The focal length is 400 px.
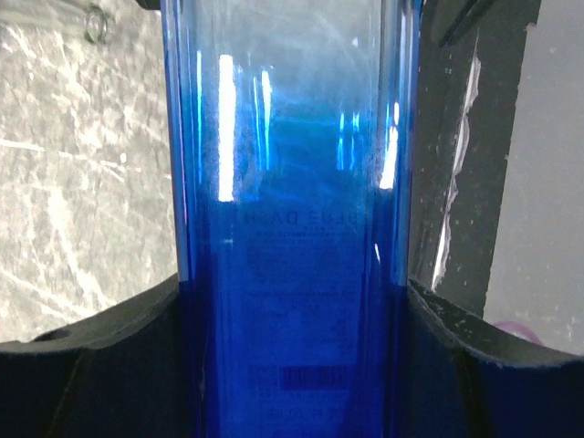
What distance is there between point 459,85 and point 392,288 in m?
0.352

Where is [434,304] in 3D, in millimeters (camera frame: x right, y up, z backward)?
(38, -23, -102)

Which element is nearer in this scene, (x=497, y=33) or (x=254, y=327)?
(x=254, y=327)

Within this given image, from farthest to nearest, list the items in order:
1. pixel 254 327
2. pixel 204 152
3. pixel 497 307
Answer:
1. pixel 497 307
2. pixel 204 152
3. pixel 254 327

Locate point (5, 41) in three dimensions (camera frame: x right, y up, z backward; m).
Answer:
(-0.280, 0.174, -0.403)

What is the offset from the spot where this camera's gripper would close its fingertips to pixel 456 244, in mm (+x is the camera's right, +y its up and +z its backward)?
(159, -6, -229)

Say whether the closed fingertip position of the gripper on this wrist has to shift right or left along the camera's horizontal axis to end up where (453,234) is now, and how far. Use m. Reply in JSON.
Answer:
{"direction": "right", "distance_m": 0.156}

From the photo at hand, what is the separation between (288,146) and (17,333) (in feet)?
1.290

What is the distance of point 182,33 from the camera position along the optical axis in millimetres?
103

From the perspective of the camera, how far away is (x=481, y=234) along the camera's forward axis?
379 millimetres

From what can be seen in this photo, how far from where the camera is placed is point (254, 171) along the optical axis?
10.8 cm

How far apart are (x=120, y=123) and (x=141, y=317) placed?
0.349 m

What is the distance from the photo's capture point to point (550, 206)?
0.381 meters

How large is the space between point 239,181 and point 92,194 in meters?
0.333

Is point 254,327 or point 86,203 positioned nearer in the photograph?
point 254,327

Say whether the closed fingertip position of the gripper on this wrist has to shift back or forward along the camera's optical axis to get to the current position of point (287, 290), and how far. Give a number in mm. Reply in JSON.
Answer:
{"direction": "back", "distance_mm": 36}

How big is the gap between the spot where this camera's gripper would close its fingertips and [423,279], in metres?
0.264

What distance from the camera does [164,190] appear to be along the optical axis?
1.280ft

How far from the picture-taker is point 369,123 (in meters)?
0.106

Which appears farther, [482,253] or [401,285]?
[482,253]

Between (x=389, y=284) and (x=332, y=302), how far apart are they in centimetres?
1.7

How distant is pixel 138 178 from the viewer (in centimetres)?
39.1

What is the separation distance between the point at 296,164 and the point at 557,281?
0.385m

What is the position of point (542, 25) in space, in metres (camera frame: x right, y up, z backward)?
(0.265, 0.205, -0.396)

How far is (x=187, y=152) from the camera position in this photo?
0.108m

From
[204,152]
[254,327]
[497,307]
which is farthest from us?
[497,307]

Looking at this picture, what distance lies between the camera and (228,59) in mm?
104
